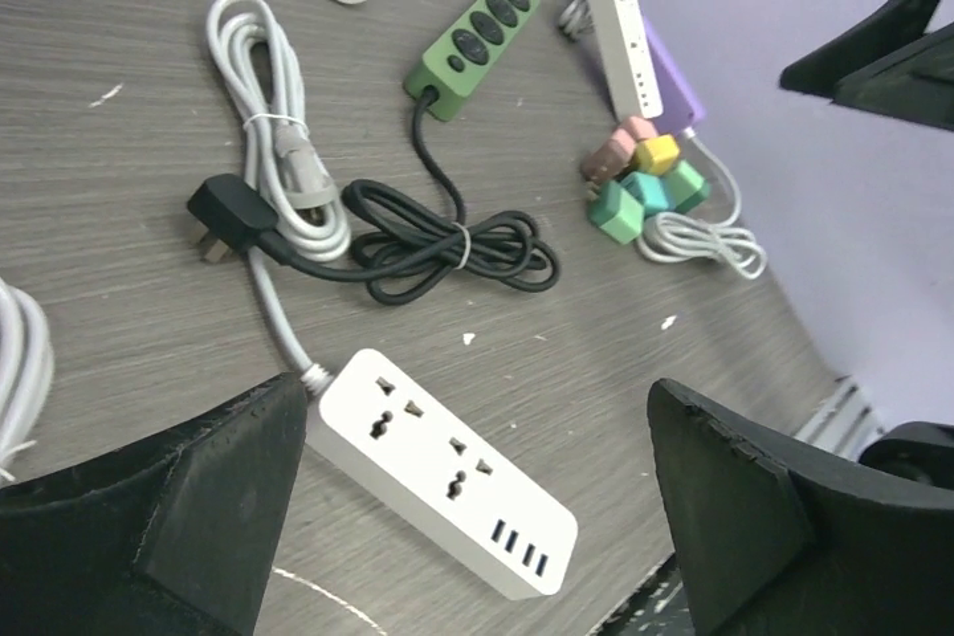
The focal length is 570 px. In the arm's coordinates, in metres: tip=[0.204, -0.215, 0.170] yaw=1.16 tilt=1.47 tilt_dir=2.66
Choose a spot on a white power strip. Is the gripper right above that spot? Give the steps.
White power strip: at (384, 431)
Going straight down, the gripper lands at: (281, 519)
Offset right in the image ≈ 0.034 m
Offset up in the image ≈ 0.041 m
Image right, in the arm's axes = (cos(yaw), sin(yaw)) = (cos(1.16), sin(1.16)) = (0.399, 0.917)
Image up, in the arm's axes = (-sin(yaw), cos(yaw)) = (-0.917, 0.399)
Move = offset right · image right + offset up · image up = 0.034 · (0.399, 0.917) + 0.041 · (-0.917, 0.399) = (-0.024, 0.048) m
Target = tip + move = (0.204, -0.215) + (-0.024, 0.048) = (0.180, -0.167) m
Distance to move = √((-0.024)² + 0.048²) = 0.054 m
Lined up (within 0.02 m)? 0.054 ≥ 0.02, so no
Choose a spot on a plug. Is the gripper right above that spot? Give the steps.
Plug: at (237, 217)
Going straight down, the gripper lands at: (281, 519)
Offset right in the image ≈ -0.058 m
Offset up in the image ≈ 0.120 m
Image right, in the arm's axes = (cos(yaw), sin(yaw)) = (cos(1.16), sin(1.16)) = (0.399, 0.917)
Image up, in the arm's axes = (-sin(yaw), cos(yaw)) = (-0.917, 0.399)
Move = offset right · image right + offset up · image up = -0.058 · (0.399, 0.917) + 0.120 · (-0.917, 0.399) = (-0.133, -0.005) m
Target = tip + move = (0.204, -0.215) + (-0.133, -0.005) = (0.071, -0.220) m
Distance to move = √((-0.133)² + (-0.005)²) = 0.133 m
Lined up (within 0.02 m)? 0.133 ≥ 0.02, so no
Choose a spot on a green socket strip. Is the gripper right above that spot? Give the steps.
Green socket strip: at (459, 58)
Going straight down, the gripper lands at: (281, 519)
Offset right in the image ≈ 0.060 m
Offset up in the image ≈ 0.351 m
Image right, in the arm's axes = (cos(yaw), sin(yaw)) = (cos(1.16), sin(1.16)) = (0.399, 0.917)
Image up, in the arm's axes = (-sin(yaw), cos(yaw)) = (-0.917, 0.399)
Move = offset right · image right + offset up · image up = 0.060 · (0.399, 0.917) + 0.351 · (-0.917, 0.399) = (-0.298, 0.195) m
Target = tip + move = (0.204, -0.215) + (-0.298, 0.195) = (-0.094, -0.020) m
Distance to move = √((-0.298)² + 0.195²) = 0.356 m
Lined up (within 0.02 m)? 0.356 ≥ 0.02, so no
